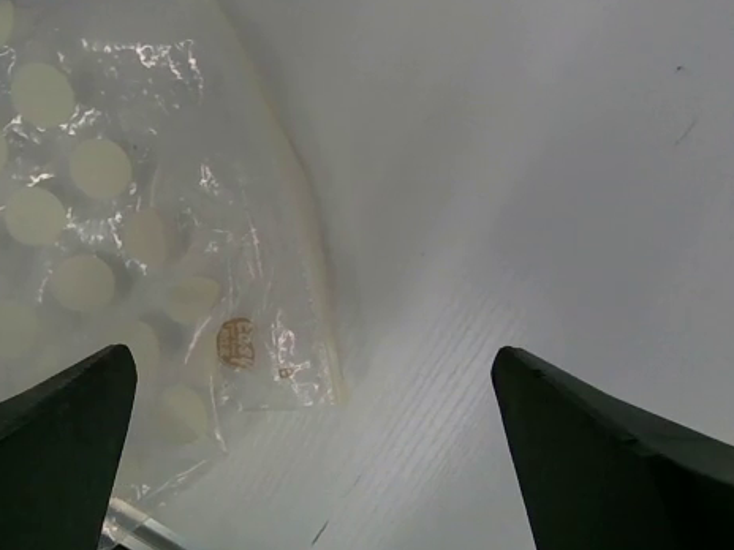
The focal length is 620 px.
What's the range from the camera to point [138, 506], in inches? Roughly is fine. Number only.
12
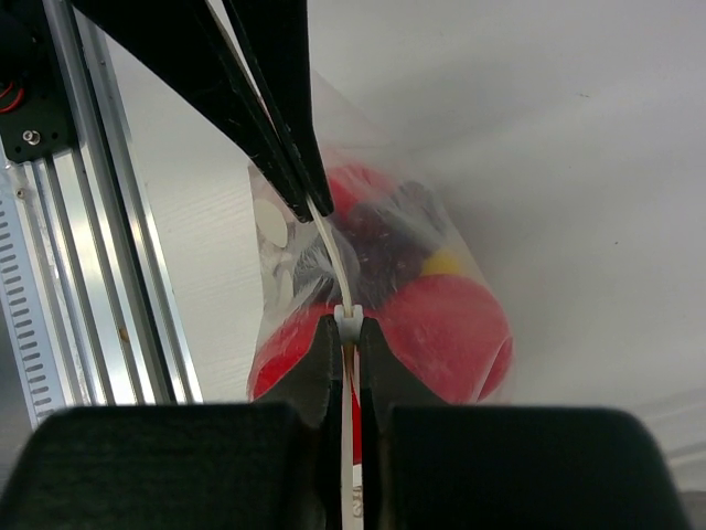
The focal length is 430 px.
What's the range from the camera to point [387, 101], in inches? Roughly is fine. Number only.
15
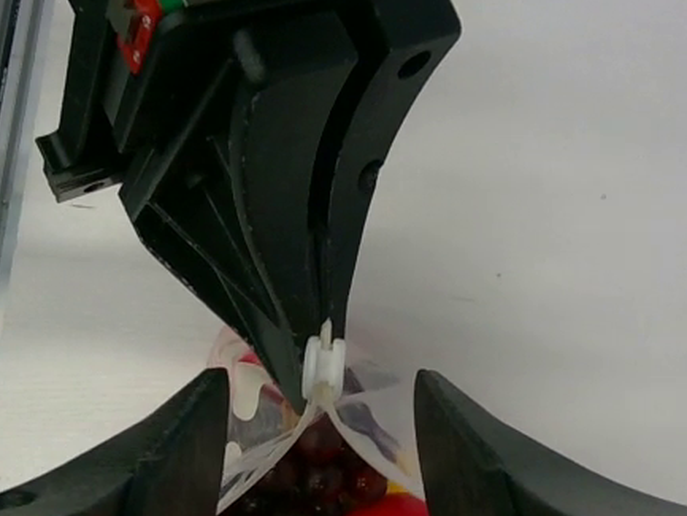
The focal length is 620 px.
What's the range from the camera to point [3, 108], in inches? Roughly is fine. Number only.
18
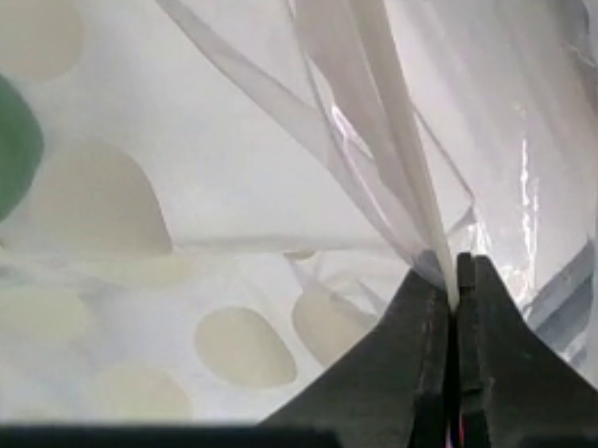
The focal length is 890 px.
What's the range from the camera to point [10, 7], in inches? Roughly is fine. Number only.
11
